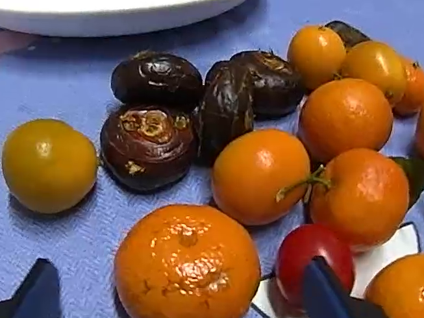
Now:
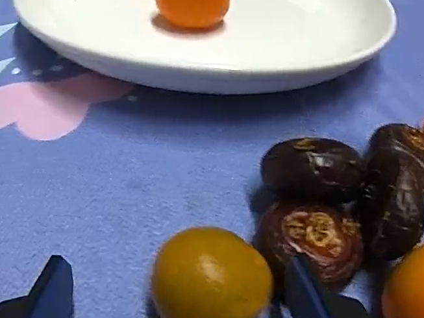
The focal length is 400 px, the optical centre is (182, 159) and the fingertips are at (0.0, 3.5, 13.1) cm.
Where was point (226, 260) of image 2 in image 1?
[53, 138]
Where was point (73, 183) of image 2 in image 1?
out of view
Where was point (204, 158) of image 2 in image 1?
[80, 86]
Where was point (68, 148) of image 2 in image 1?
out of view
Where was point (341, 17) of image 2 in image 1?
out of view
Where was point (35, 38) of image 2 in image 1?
out of view
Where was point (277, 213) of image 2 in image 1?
[118, 113]
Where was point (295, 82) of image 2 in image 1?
[166, 21]
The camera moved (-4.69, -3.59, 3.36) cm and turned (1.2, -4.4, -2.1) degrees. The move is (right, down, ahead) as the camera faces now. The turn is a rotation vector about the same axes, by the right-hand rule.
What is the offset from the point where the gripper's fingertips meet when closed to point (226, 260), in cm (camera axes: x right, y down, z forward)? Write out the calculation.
Match in image 1: (53, 138)
Lens distortion: small
With the camera's turn undone = (53, 138) rotated by (-1.2, 4.4, 2.1) degrees = (87, 143)
Disparity in x = 87 - 226 = -139 px
Pixels from centre = 87 - 182 = -95 px
Depth = (focal length * move right - pixels from centre * move ahead) / disparity = (400 * (-4.69) - (-95) * 3.36) / (-139) = (-1876 - (-319.2)) / (-139) = -1556.8 / (-139) = 11.2 cm
Right of the camera = (x - centre x) * depth / focal length = (226 - 182) * 11.2 / 400 = 1.2 cm
Down from the camera = (y - centre y) * depth / focal length = (260 - 159) * 11.2 / 400 = 2.8 cm
From the fingertips = (right, down, depth) - fingertips = (1.2, 2.8, 11.2) - (0.0, 3.5, 13.1) = (1.2, -0.7, -1.9) cm
Would the fingertips close on that exact spot? maybe
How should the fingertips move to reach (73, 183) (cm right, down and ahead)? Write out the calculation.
Match in image 1: out of view, so can't triangulate
Depth ≈ 16.5 cm
Right of the camera = (x - centre x) * depth / focal length = (73 - 182) * 16.5 / 400 = -4.5 cm
Down from the camera = (y - centre y) * depth / focal length = (183 - 159) * 16.5 / 400 = 1.0 cm
From the fingertips = (right, down, depth) - fingertips = (-4.5, 1.0, 16.5) - (0.0, 3.5, 13.1) = (-4.5, -2.5, 3.4) cm
Would the fingertips close on that exact spot? no
